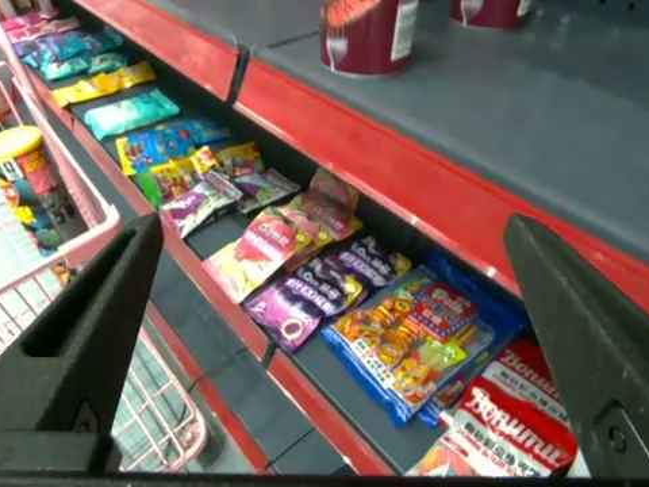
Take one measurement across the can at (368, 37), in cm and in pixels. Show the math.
Real span ≈ 6.0 cm
Edges: (321, 37), (413, 37)
Span in the image = 413 - 321 = 92 px
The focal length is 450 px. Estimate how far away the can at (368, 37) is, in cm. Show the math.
Depth = focal length · real span / span in the image = 450 · 6.0 / 92 = 29.3 cm
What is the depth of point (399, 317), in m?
0.63
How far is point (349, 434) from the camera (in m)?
0.56
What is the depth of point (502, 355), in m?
0.62
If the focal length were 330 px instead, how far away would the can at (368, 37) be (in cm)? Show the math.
Depth = focal length · real span / span in the image = 330 · 6.0 / 92 = 21.5 cm
